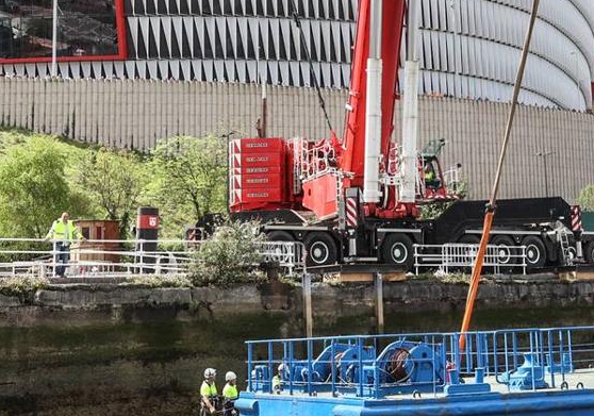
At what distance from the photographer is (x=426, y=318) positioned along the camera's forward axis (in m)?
27.0

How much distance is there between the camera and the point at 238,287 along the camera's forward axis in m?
24.6

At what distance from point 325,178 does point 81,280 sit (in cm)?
831

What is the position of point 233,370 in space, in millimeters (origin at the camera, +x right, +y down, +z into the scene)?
(-1376, 3599, 24063)

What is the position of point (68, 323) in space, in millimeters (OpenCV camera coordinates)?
(-4638, 2344, 22422)

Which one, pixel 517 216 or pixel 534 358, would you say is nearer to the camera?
pixel 534 358

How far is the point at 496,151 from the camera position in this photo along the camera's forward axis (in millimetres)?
70502

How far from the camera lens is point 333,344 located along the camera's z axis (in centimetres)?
1922

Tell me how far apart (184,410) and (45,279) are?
4042 mm

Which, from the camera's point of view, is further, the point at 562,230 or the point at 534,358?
the point at 562,230

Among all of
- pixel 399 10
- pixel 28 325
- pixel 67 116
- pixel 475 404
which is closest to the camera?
pixel 475 404

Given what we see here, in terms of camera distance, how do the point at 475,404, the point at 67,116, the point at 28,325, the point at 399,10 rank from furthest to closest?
the point at 67,116
the point at 399,10
the point at 28,325
the point at 475,404

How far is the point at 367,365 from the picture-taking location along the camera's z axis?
16.8m

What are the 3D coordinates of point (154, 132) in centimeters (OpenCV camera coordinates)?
(-897, -484, 6788)

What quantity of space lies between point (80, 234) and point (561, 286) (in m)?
13.3

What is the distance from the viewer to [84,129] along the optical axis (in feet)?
222

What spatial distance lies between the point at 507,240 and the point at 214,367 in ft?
36.1

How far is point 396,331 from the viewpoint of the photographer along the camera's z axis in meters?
26.6

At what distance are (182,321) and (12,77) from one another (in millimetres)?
48748

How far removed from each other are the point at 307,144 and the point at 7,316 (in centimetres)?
1176

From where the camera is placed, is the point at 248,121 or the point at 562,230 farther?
the point at 248,121

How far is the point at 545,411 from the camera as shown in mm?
16075

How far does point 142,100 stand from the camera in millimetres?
68107
